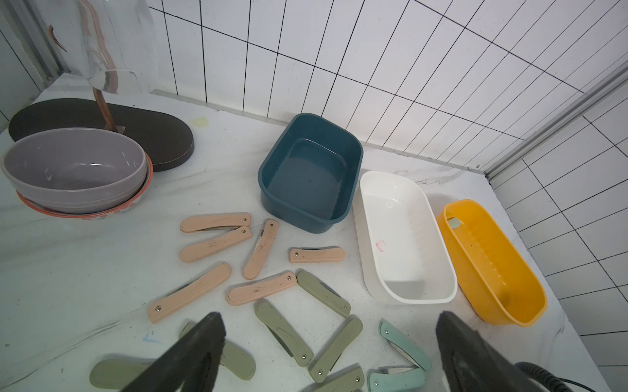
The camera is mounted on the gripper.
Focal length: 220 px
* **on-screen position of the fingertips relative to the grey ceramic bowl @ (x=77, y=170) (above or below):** below
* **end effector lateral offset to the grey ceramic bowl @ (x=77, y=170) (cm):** 31.8 to the left
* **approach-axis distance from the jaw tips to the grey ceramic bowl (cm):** 20.5
